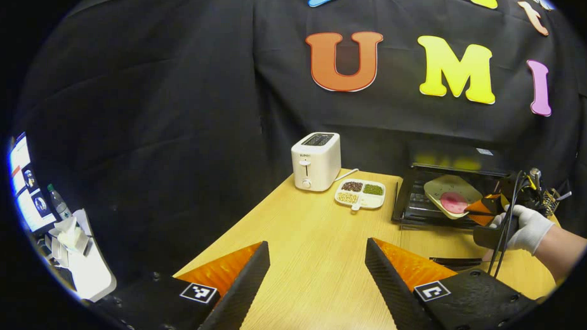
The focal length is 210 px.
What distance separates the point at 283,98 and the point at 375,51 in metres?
0.430

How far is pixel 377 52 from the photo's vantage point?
617 mm

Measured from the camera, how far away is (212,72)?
63.8cm

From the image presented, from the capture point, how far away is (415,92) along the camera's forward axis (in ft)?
2.001

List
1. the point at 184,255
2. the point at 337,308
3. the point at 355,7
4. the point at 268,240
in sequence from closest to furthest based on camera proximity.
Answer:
the point at 337,308 → the point at 268,240 → the point at 355,7 → the point at 184,255

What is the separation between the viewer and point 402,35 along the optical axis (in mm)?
542

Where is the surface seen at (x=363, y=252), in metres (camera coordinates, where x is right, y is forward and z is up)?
(0.146, 0.388, -0.221)

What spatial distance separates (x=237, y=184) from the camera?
0.861m

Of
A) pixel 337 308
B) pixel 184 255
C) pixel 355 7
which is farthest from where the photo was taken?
pixel 184 255

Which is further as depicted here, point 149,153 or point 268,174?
point 268,174

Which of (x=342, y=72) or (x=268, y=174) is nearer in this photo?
(x=342, y=72)

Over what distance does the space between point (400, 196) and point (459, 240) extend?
214 millimetres

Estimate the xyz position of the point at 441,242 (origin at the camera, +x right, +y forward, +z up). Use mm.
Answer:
(344, 353, -217)

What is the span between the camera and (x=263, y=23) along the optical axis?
658 mm

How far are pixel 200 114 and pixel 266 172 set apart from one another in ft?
1.424

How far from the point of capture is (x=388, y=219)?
1.572ft

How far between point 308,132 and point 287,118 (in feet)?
0.407

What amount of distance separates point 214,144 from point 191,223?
1.270ft

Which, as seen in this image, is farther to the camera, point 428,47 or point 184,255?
point 184,255

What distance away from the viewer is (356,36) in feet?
2.022

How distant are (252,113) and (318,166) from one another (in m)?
0.410

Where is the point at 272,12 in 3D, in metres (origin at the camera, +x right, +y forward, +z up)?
(-0.122, 0.638, 0.743)

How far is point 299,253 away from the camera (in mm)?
410
